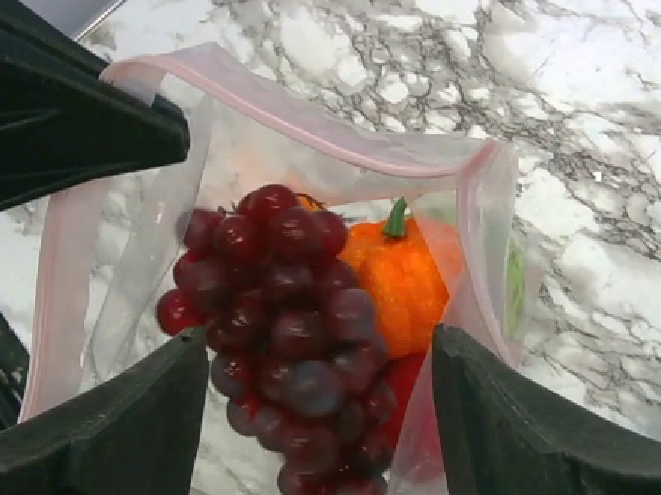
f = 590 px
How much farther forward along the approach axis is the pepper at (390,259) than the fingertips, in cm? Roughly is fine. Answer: 9 centimetres
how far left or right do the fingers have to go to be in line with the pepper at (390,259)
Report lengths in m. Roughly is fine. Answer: right by 0.03 metres
